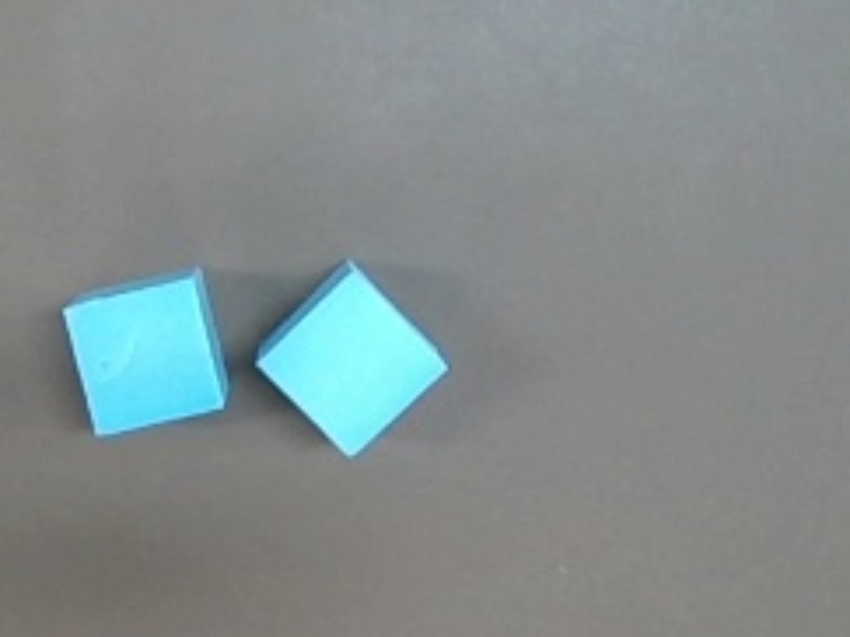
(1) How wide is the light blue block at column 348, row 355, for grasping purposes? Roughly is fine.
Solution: 6 cm.
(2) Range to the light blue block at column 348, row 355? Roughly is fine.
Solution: 60 cm.
